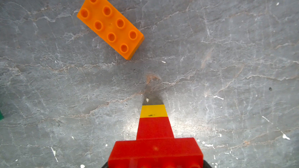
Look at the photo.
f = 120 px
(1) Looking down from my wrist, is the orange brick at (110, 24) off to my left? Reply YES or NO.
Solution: YES
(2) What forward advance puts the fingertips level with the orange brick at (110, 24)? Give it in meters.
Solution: 0.082 m
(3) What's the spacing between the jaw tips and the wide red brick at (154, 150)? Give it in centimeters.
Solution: 1.5 cm
